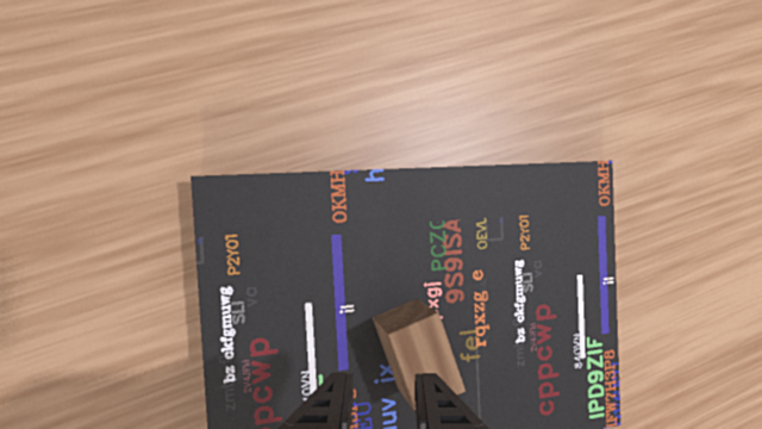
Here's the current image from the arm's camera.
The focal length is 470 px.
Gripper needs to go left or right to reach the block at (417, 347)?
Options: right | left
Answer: right
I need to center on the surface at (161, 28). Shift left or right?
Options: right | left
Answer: left
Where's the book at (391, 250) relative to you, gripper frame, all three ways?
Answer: right 0.1 inches; up 0.2 inches; forward 3.7 inches
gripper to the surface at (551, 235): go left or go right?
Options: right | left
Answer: right
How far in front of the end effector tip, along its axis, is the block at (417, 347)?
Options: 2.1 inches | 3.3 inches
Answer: 2.1 inches
